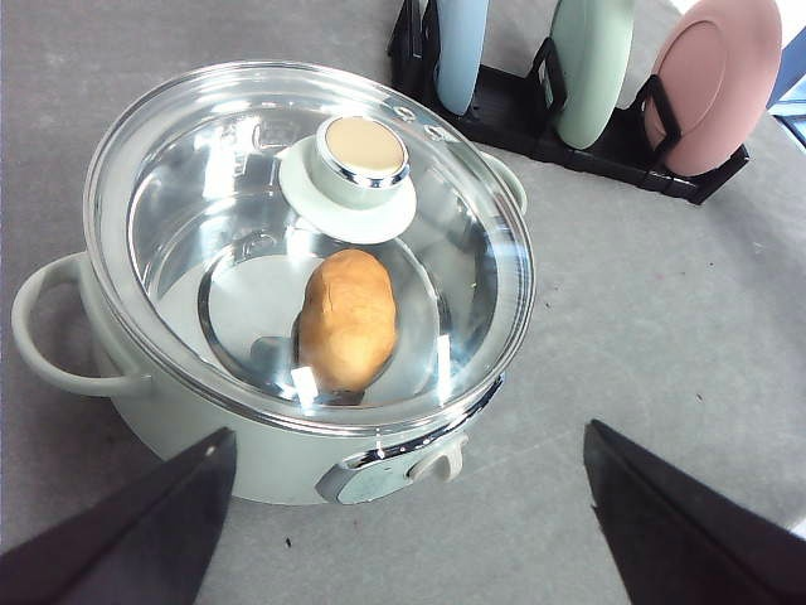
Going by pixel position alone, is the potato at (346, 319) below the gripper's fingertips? no
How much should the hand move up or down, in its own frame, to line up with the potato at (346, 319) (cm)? 5.3 cm down
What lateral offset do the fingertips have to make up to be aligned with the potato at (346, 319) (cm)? 3.9 cm to the left
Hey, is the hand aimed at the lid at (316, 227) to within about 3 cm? no
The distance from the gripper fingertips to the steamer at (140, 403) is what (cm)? about 21.4 cm
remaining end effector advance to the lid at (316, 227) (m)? about 0.165 m
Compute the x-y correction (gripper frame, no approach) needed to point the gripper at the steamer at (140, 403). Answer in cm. 13.6 cm to the left, 7.6 cm down
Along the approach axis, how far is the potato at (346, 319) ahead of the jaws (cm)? about 19.9 cm
